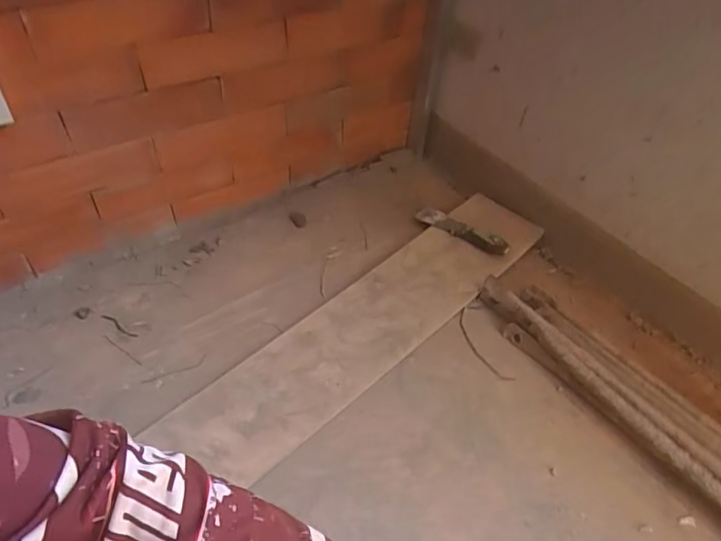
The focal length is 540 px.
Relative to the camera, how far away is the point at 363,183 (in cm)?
114.1

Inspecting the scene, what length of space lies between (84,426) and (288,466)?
407 mm

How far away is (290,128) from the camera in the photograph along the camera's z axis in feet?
3.211

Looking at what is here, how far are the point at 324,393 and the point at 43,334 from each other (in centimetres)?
41.1

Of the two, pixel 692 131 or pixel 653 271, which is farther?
pixel 653 271

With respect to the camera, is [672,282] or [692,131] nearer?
[692,131]

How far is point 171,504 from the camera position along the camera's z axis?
292mm

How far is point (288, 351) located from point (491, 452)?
1.067ft

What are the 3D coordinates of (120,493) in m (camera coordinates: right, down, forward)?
(-0.131, 0.122, 0.283)

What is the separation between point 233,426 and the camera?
0.687 meters

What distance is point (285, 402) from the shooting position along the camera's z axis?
0.727 meters

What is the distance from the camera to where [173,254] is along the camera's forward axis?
91.3 centimetres

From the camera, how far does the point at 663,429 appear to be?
2.268 feet

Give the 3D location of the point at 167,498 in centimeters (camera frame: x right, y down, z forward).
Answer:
(-10.9, 12.9, 29.1)

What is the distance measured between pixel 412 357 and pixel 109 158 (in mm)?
523

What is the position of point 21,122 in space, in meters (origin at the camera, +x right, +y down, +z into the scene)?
(-0.429, -0.182, 0.726)

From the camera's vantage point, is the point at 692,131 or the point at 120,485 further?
the point at 692,131

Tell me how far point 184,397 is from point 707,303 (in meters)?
0.786

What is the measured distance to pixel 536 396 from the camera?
2.510 ft

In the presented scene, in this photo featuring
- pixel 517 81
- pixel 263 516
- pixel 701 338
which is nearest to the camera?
pixel 263 516

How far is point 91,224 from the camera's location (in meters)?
0.855

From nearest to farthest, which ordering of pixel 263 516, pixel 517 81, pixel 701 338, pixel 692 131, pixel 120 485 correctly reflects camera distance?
pixel 120 485 → pixel 263 516 → pixel 692 131 → pixel 701 338 → pixel 517 81

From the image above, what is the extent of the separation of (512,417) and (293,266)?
454 millimetres
